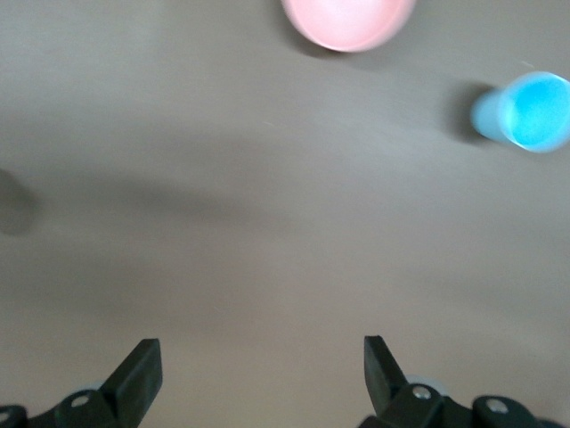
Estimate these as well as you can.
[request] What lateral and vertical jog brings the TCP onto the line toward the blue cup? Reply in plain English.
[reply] The lateral and vertical move bringing the gripper in line with the blue cup is 30.2 cm right and 15.1 cm up.
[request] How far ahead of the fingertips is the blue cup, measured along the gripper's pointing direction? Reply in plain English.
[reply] The gripper's remaining advance to be level with the blue cup is 26.6 cm.
